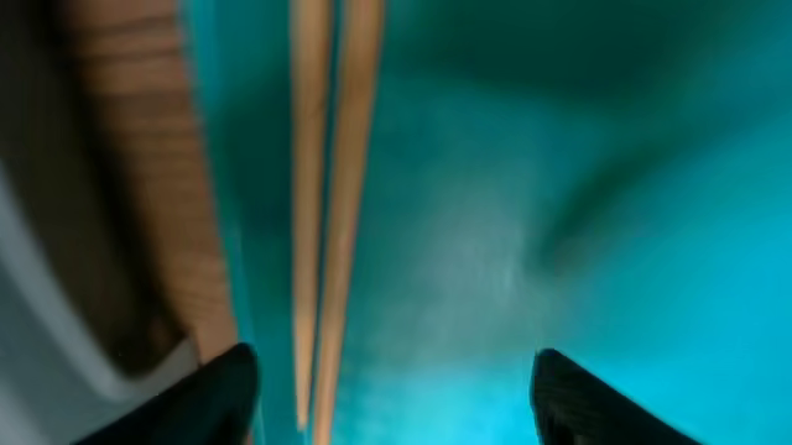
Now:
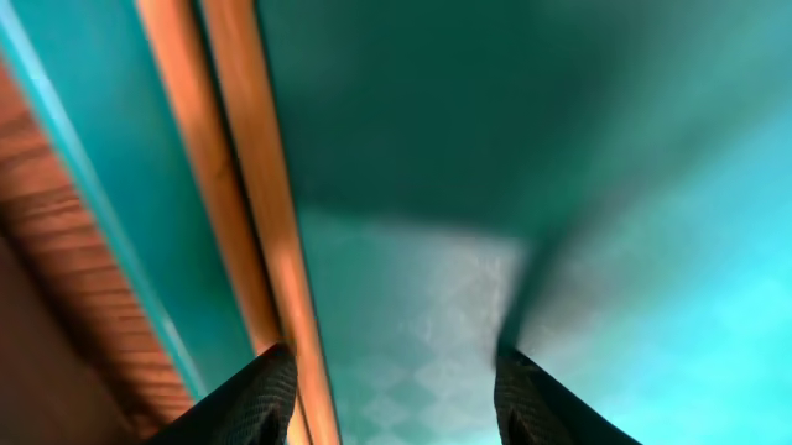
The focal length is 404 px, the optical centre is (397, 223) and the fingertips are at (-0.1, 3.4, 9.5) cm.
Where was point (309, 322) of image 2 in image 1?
[350, 250]
